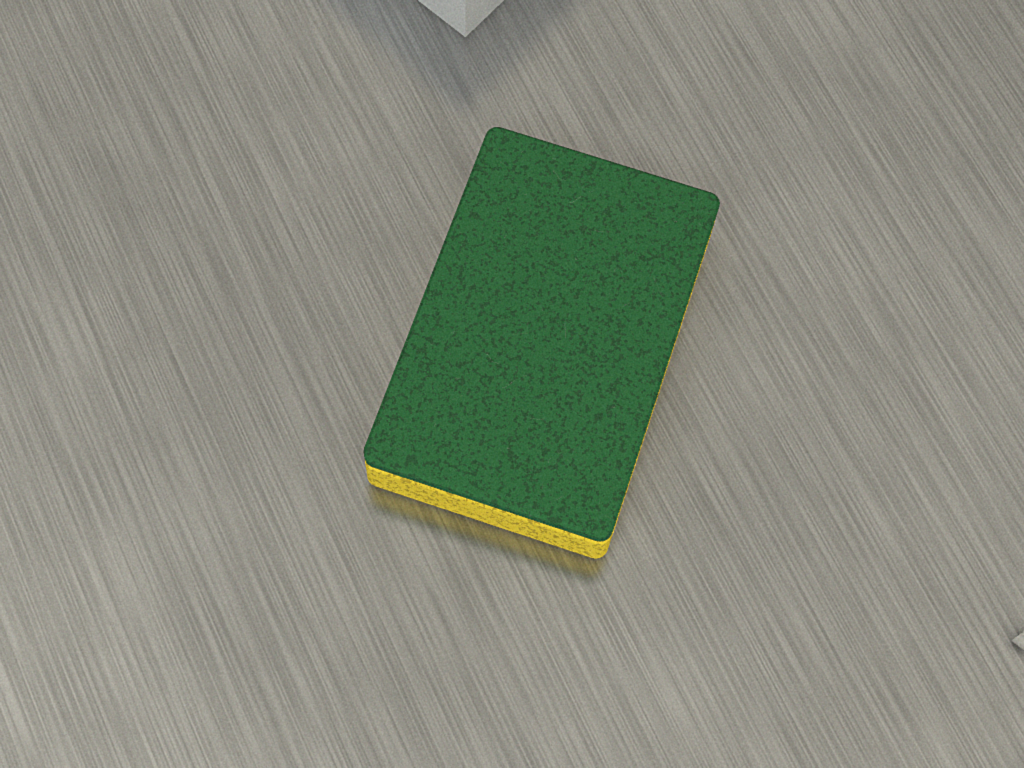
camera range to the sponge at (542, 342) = 21 inches
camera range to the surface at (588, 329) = 21 inches
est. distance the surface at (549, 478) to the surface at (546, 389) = 1 inch
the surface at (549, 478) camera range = 20 inches
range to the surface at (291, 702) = 20 inches
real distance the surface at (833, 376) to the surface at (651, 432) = 2 inches
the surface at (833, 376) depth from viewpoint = 22 inches
